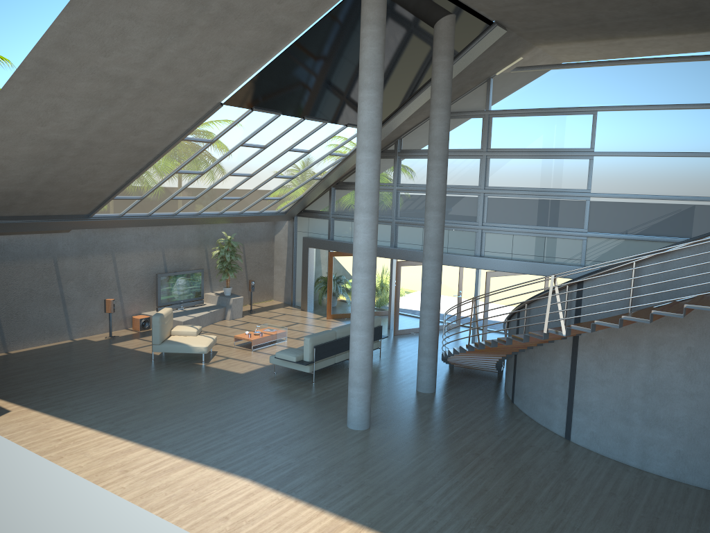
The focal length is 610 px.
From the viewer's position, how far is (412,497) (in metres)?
7.76

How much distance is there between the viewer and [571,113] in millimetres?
13666

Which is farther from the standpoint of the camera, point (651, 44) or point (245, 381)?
point (651, 44)

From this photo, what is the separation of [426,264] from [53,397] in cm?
709

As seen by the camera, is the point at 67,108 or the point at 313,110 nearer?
the point at 67,108

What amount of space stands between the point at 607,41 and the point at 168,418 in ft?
38.1

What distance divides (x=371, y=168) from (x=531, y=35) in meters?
5.94

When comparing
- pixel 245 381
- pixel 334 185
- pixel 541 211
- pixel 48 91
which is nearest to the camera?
pixel 48 91

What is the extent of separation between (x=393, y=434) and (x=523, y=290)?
697cm

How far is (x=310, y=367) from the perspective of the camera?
39.7 ft

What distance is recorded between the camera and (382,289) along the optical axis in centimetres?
1859

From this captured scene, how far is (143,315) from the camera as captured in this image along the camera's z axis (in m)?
16.1

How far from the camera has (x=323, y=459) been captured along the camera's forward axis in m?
8.75

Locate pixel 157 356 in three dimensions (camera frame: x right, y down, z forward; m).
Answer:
(-4.35, 1.98, 13.57)

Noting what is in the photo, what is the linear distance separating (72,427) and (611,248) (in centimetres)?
1118

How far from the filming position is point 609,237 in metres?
13.5

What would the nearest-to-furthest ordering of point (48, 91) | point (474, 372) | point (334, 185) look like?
point (48, 91)
point (474, 372)
point (334, 185)

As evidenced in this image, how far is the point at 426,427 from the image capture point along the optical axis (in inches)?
396

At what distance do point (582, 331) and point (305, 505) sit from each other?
4296 mm

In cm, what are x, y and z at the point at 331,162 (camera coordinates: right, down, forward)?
(-61, -270, 1603)

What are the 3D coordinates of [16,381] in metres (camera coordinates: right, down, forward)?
(-6.38, 2.17, 11.61)

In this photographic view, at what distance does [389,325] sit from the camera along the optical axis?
55.5ft

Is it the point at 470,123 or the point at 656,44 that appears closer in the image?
the point at 656,44
